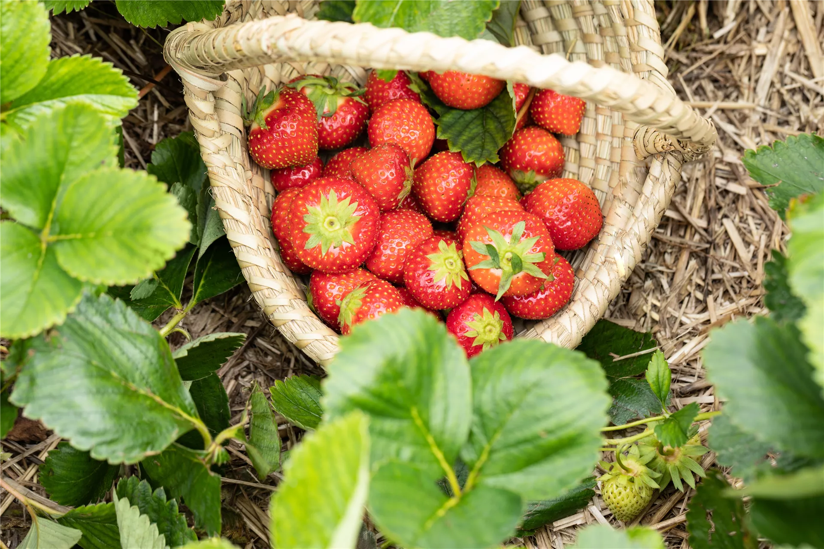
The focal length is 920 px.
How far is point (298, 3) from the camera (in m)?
0.44
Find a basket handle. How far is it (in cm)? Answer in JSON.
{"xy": [440, 55], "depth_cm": 31.1}
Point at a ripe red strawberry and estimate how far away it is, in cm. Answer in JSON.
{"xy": [334, 224], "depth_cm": 39.8}
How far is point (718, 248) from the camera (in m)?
0.47
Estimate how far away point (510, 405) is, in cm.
28.0
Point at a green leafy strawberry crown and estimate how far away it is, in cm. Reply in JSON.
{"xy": [509, 256], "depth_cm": 39.5}
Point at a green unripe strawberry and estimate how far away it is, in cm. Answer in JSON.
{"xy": [627, 487], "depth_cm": 38.7}
